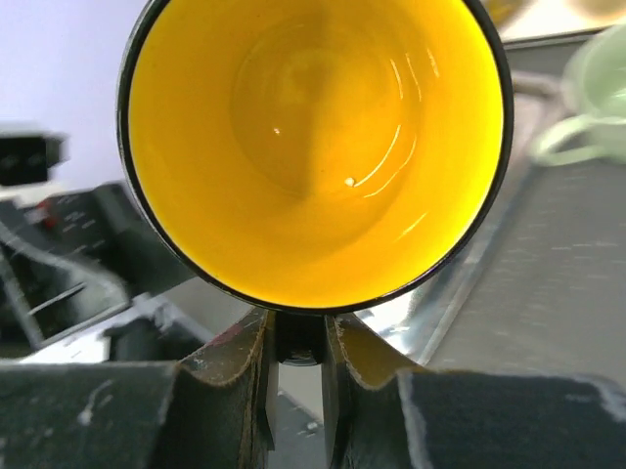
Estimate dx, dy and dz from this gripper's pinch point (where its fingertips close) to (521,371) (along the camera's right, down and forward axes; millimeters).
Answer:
(192, 101, 192)

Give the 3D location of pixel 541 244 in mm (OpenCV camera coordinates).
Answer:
(215, 7, 358)

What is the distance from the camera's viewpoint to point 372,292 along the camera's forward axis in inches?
3.81

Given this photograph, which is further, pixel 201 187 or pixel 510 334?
pixel 510 334

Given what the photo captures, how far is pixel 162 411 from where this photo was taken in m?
0.031

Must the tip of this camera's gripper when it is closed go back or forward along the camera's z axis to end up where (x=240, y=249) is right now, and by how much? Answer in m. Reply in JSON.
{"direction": "back", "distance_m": 0.039}

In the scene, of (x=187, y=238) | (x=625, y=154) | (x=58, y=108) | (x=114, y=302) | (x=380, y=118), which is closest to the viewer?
(x=187, y=238)

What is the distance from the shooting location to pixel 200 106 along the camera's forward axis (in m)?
0.111

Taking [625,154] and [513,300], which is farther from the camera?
[513,300]

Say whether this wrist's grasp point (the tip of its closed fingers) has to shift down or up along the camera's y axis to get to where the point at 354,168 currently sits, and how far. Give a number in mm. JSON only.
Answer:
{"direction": "up", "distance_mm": 45}

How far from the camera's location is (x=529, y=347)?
0.342 metres

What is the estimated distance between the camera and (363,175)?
13.7cm

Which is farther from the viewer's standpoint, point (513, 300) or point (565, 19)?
point (565, 19)

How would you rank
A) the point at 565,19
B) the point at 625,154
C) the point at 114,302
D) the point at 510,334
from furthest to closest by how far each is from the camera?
the point at 565,19, the point at 510,334, the point at 625,154, the point at 114,302

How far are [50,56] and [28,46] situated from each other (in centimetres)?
3.0

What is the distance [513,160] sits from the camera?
0.393 meters

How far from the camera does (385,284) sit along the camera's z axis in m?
0.097

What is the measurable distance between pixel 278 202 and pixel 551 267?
31.6cm

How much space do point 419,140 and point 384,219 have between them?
2.8 cm

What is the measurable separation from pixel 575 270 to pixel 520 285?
46mm

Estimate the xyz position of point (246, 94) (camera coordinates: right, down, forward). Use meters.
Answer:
(-0.022, -0.048, 0.127)

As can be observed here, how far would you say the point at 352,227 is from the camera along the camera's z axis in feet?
0.409

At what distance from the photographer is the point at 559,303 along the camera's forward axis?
33.6 centimetres

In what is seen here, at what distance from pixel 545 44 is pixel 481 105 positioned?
41.1 centimetres

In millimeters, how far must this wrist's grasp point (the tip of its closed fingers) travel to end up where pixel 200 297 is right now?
576

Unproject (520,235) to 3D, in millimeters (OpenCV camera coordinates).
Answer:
(203, -2, 371)

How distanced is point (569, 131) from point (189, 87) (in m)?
0.307
